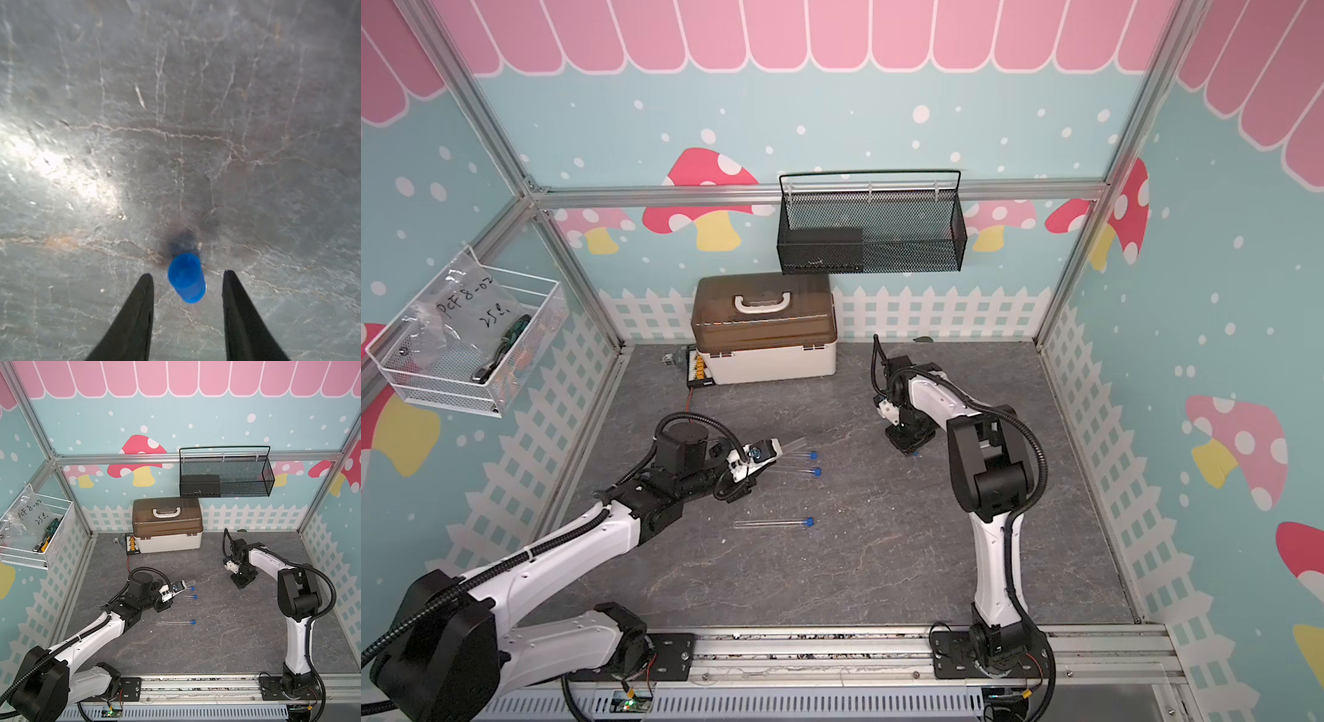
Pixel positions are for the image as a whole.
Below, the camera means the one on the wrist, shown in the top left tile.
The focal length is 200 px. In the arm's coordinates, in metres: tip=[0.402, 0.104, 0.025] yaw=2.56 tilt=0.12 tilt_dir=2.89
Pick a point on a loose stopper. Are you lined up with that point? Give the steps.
Loose stopper: pixel (187, 282)
Going straight down, the gripper lands at: (186, 289)
Gap right in the picture ≈ 0.000 m
Gap up in the picture ≈ 0.004 m
Picture right, in the arm's axes = (cos(yaw), sin(yaw)) = (cos(2.56), sin(2.56)) = (-0.836, 0.549)
Picture up, in the arm's axes = (-sin(yaw), cos(yaw)) = (-0.549, -0.836)
Move = gap right × picture right + gap up × picture up = 0.000 × (-0.836, 0.549) + 0.004 × (-0.549, -0.836) = (-0.002, -0.003) m
Goal = tip + move = (0.402, 0.104) + (-0.002, -0.003) = (0.400, 0.101) m
Length of the move = √((-0.002)² + (-0.003)²) = 0.004 m
Lined up (within 0.02 m)? 0.004 < 0.02, so yes
